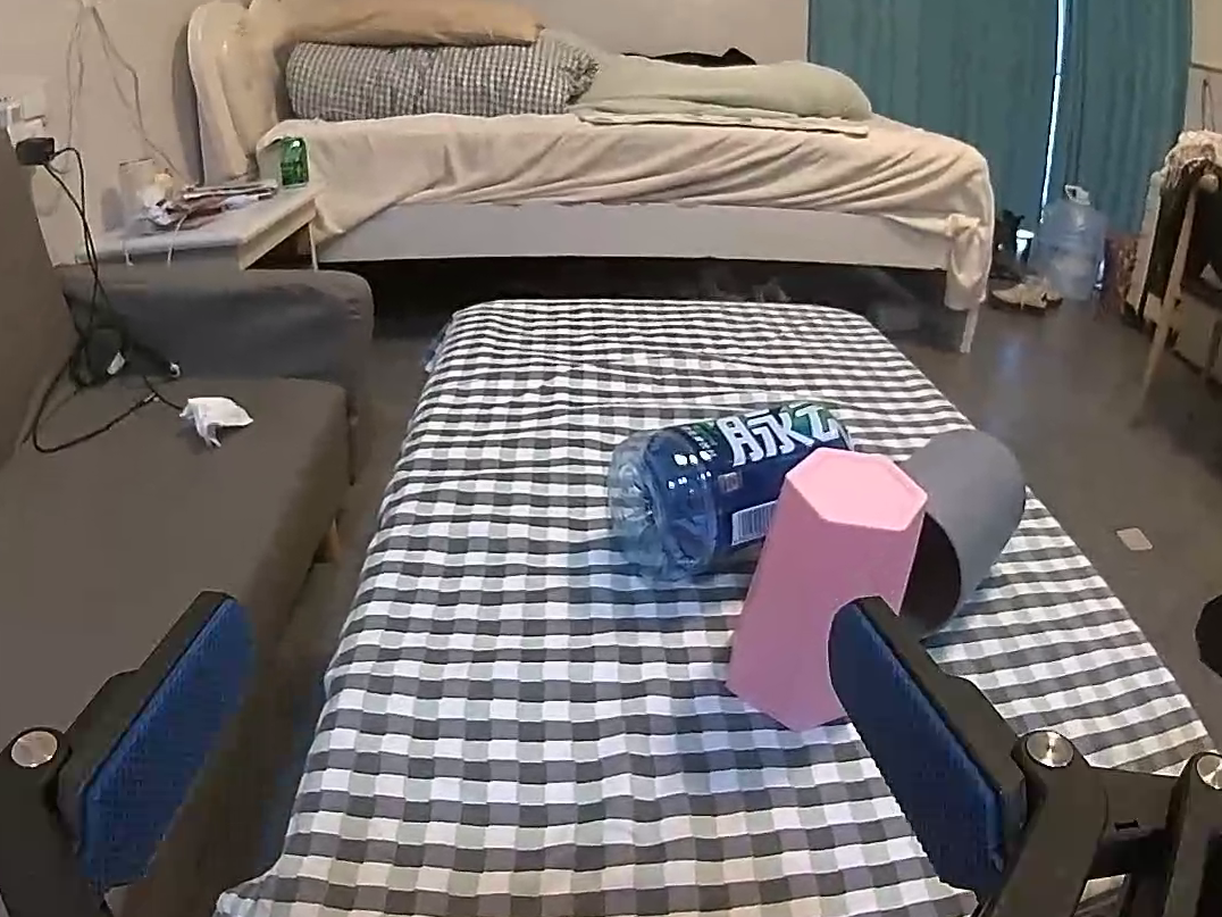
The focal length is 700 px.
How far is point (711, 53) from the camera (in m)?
2.836
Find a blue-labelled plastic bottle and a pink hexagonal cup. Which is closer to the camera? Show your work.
Blue-labelled plastic bottle: at (694, 492), depth ≈ 28.9 cm
Pink hexagonal cup: at (852, 513), depth ≈ 21.0 cm
Comparison: 21.0 < 28.9
Answer: pink hexagonal cup
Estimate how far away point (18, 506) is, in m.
0.678
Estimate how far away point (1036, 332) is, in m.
1.982
